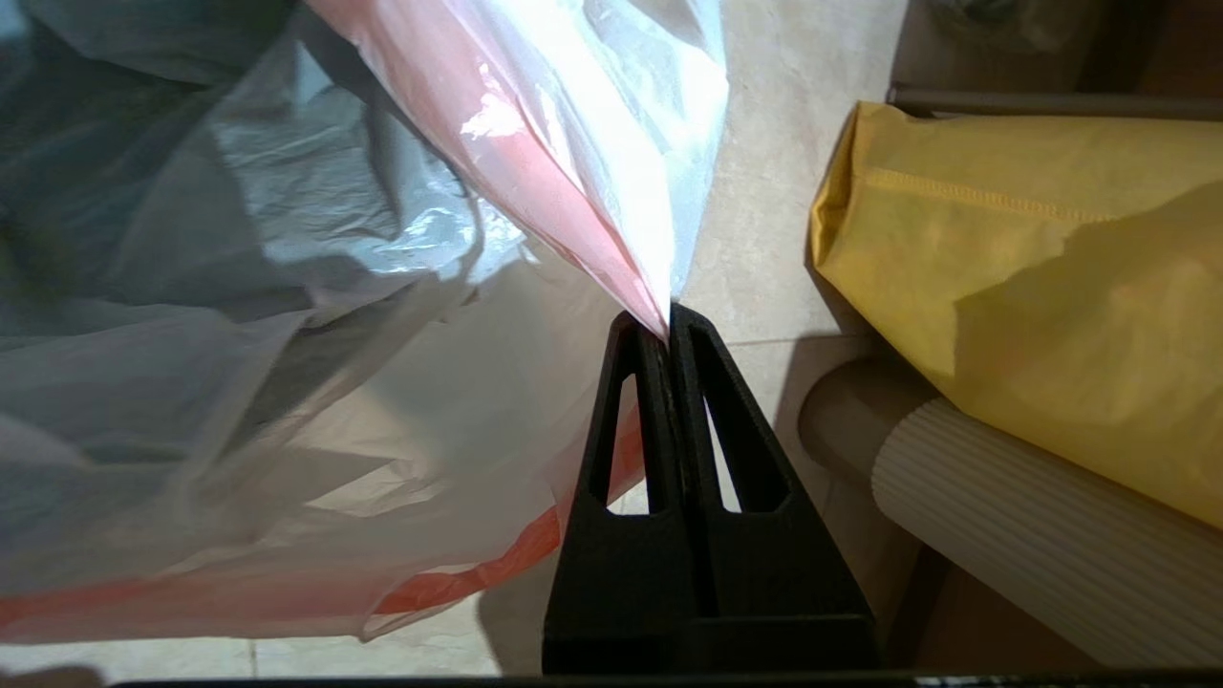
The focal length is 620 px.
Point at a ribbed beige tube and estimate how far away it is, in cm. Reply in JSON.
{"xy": [1032, 526], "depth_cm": 46.7}
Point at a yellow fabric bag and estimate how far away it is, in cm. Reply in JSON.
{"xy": [1032, 268], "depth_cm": 43.9}
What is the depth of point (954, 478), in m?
0.517
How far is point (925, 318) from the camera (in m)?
0.513
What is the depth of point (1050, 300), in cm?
43.7
